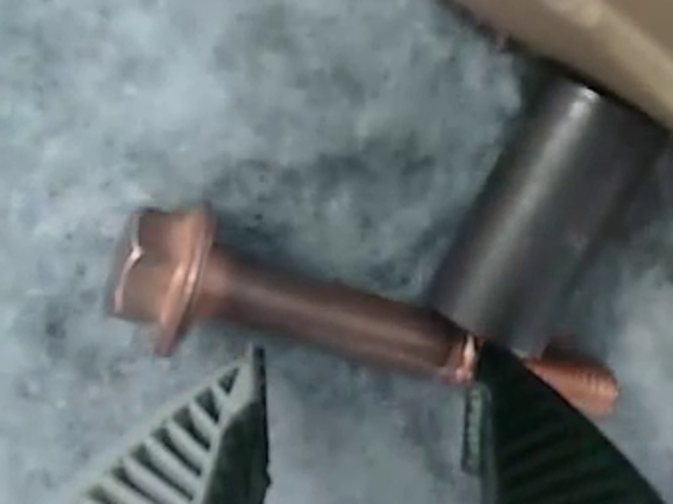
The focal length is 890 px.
The copper bolt at (286, 310) is at a depth of 114 millimeters.
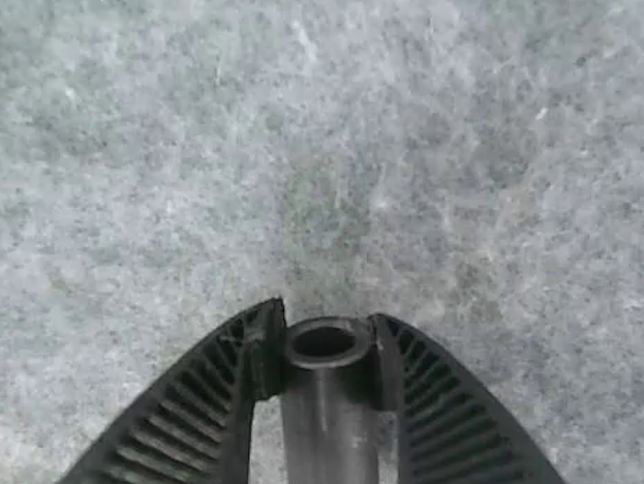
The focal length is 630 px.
The surface at (563, 377) is at a depth of 128 millimeters.
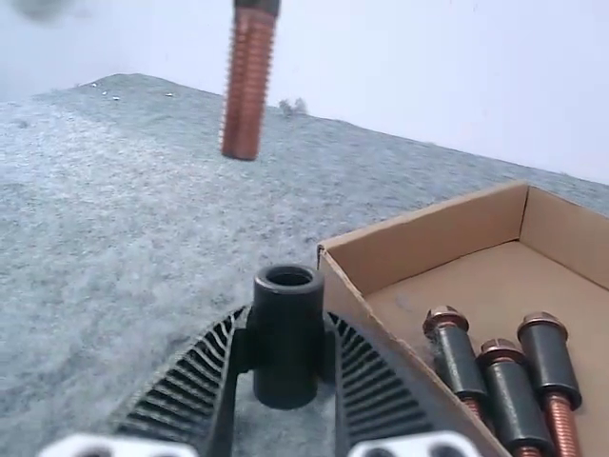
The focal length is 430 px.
The sleeve at (286, 300) is at a depth of 116 millimeters.
